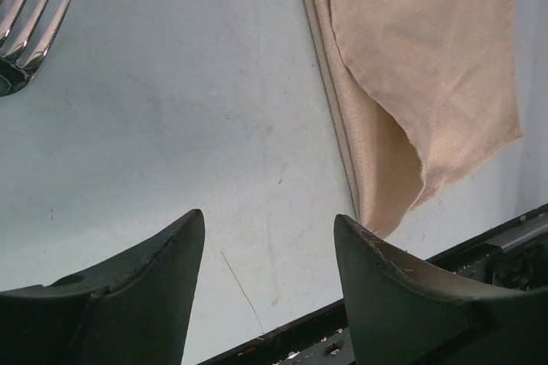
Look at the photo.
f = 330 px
Should you shift left or right to be lined up with the silver fork at <0, 46>? left
I need the approach-axis distance from the fingertips to the silver fork at <0, 46>. Give it in mm. 55mm
